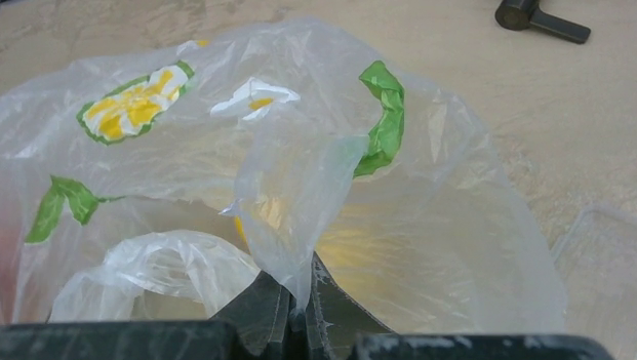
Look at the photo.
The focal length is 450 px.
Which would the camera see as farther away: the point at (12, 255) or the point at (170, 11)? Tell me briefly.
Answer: The farther one is the point at (170, 11).
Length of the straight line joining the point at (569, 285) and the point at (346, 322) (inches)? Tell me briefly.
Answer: Around 11.4 inches, point to point.
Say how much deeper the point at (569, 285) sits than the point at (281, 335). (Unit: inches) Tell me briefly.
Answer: I'd say 9.3 inches.
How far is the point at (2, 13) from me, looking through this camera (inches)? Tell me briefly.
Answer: It's 29.3 inches away.
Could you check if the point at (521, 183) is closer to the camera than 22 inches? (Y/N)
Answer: Y.
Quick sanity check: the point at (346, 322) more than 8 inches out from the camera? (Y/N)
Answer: N.
